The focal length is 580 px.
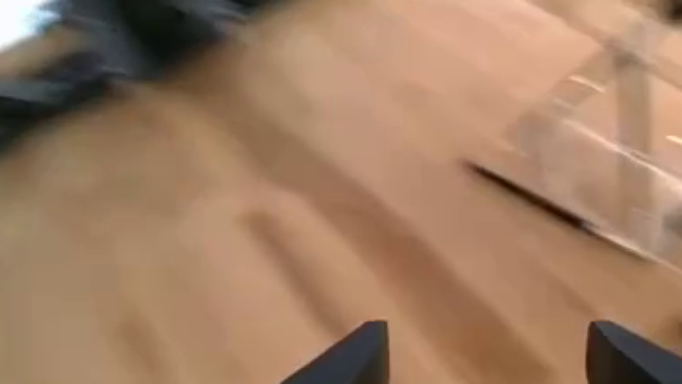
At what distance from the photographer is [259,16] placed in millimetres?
600

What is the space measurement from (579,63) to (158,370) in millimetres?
374

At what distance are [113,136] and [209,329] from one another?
0.231 m

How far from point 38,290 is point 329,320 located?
21.8 cm

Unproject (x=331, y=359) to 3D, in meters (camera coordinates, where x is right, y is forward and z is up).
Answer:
(-0.001, 0.085, -0.025)

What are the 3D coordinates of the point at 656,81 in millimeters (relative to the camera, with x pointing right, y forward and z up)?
(236, 409, 85)

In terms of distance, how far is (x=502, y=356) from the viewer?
1.012 ft

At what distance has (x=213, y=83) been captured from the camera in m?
0.546

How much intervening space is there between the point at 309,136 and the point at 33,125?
0.823ft

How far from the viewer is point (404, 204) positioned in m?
0.399

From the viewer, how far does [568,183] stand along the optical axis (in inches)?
14.62

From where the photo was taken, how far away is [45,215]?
19.26 inches

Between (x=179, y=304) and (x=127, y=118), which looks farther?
(x=127, y=118)

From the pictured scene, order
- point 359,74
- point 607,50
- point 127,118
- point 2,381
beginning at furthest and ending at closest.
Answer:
point 127,118 → point 359,74 → point 607,50 → point 2,381

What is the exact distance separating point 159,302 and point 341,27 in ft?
0.971

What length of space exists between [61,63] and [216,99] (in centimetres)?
16.0

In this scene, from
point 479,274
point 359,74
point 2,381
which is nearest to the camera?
point 479,274

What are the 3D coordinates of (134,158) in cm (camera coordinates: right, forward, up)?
(-16.3, 50.7, 2.6)

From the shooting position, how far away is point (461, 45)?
0.493 meters

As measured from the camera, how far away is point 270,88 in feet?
1.713

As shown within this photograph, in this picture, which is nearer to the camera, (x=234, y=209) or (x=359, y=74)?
(x=234, y=209)

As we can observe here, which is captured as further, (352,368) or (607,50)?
(607,50)

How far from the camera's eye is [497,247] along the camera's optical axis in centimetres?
35.6
